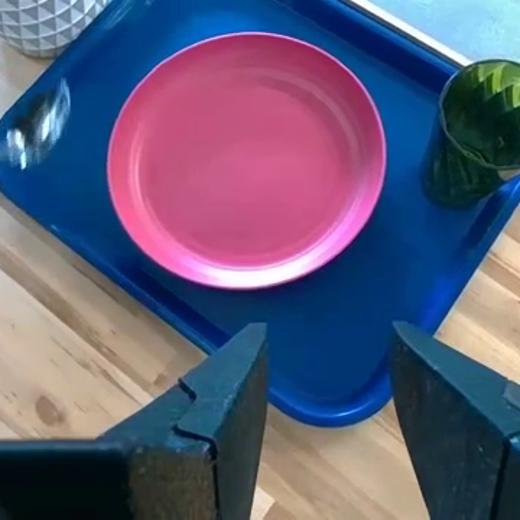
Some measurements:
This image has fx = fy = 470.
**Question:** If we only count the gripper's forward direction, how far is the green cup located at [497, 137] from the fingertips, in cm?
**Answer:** 32.5 cm

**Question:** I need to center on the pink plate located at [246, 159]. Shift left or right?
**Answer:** left

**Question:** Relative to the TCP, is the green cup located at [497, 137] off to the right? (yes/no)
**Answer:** yes

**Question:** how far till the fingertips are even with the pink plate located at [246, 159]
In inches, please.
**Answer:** 14.3 in

